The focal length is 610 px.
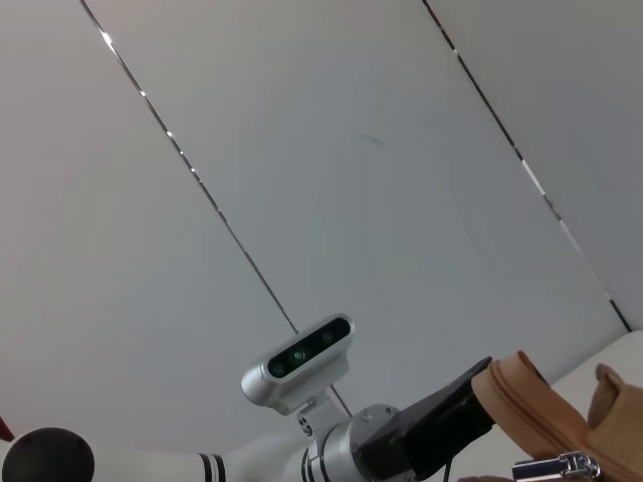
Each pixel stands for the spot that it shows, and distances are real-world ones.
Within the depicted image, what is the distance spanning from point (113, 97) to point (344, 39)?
32.3cm

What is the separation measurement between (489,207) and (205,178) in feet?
1.31

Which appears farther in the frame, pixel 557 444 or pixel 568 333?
pixel 568 333

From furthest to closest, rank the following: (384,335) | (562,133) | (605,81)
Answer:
(384,335) → (562,133) → (605,81)

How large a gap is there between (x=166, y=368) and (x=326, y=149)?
368mm

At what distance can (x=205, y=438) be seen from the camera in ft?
2.69

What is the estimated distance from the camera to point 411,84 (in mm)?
857

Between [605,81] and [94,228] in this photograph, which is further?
[94,228]

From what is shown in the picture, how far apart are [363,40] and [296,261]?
322mm

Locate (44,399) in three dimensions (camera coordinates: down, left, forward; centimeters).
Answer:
(20.4, 37.0, 80.2)

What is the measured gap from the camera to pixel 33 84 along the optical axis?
0.81 meters

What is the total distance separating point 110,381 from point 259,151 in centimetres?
36.6

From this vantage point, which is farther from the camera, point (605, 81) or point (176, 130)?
point (176, 130)

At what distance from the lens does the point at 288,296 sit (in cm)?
83.4

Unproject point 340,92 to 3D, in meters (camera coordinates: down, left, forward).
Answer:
(-0.209, -0.016, 0.848)

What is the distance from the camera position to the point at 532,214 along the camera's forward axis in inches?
34.18

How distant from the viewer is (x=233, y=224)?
83.0 cm

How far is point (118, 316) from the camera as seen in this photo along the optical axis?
2.667ft

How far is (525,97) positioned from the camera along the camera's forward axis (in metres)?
0.79

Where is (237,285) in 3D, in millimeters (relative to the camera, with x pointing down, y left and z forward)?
(59, 124, 828)

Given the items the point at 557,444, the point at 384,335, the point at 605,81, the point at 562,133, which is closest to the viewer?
the point at 557,444

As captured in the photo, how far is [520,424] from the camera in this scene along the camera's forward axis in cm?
30.1

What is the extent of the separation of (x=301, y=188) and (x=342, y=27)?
0.23m
